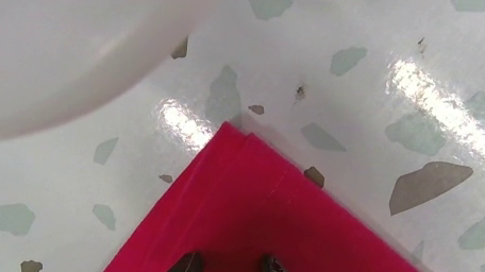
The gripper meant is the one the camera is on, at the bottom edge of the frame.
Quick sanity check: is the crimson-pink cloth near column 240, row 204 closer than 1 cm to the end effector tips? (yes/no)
No.
